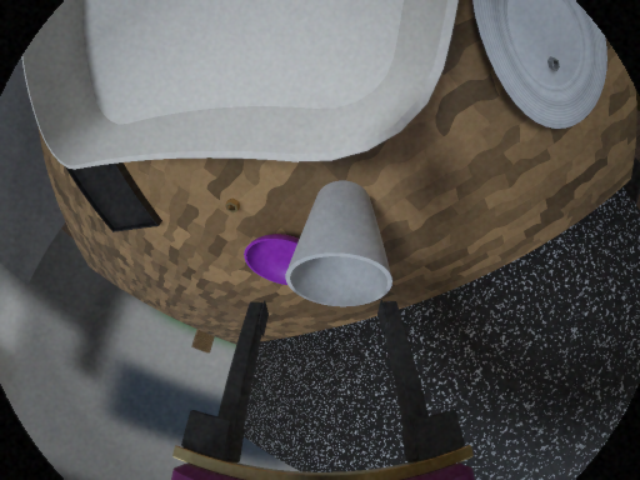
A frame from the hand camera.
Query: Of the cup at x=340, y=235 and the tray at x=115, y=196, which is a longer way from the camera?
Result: Probably the tray.
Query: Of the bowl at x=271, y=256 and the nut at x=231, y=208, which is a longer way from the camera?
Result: Probably the bowl.
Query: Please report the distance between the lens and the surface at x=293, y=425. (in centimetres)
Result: The depth is 42.3 centimetres.
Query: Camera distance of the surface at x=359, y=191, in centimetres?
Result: That's 16.7 centimetres.
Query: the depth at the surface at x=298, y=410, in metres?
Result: The depth is 0.445 metres.
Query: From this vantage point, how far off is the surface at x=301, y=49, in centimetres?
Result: I'd say 9.7 centimetres.
